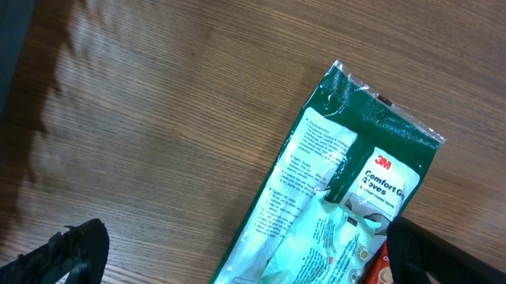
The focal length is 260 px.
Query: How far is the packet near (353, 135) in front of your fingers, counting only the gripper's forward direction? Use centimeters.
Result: 13.7
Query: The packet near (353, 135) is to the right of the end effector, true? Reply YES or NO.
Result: YES
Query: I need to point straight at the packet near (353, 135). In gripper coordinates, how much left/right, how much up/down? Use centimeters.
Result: 9.0 right and 2.2 down
